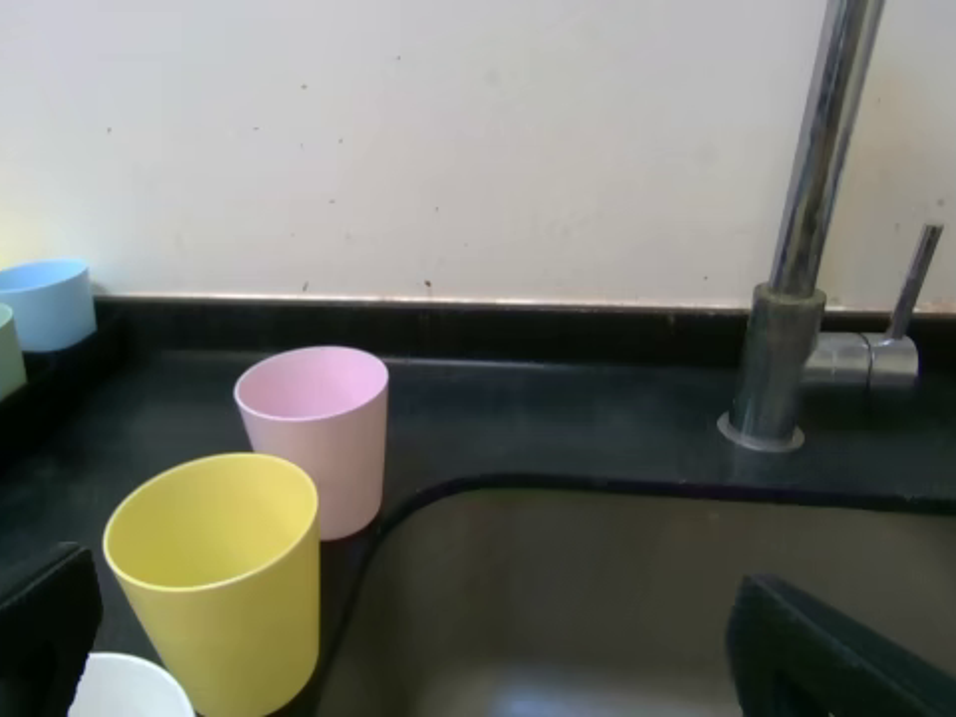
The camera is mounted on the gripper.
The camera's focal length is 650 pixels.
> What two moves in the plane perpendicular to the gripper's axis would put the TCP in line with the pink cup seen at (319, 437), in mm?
Move the gripper 49 millimetres to the left and 105 millimetres down.
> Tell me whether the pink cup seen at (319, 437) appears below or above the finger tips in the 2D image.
The pink cup seen at (319, 437) appears above the finger tips in the 2D image.
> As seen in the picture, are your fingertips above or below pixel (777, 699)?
The fingertips appear above pixel (777, 699) in the picture.
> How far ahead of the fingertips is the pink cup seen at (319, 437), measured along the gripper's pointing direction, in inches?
7.3 inches along the approach axis.
